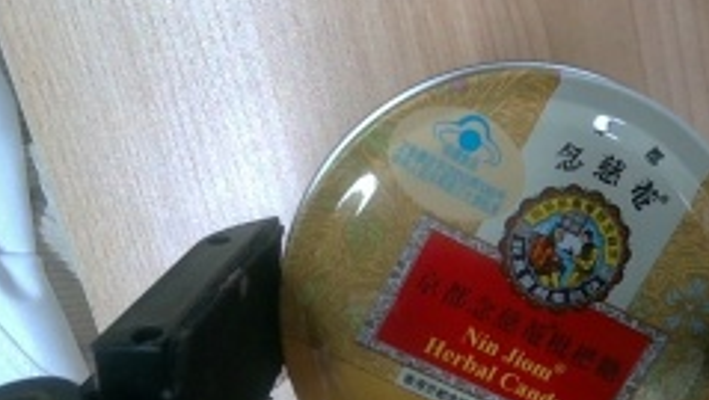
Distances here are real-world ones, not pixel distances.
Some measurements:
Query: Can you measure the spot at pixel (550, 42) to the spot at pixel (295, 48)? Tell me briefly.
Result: Around 57 millimetres.
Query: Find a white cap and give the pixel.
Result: This image doesn't seem to have a white cap in it.
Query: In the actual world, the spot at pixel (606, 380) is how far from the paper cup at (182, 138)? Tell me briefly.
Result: No paper cup in view, so I can't say.
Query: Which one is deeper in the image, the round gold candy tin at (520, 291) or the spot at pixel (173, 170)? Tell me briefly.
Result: The spot at pixel (173, 170) is further.
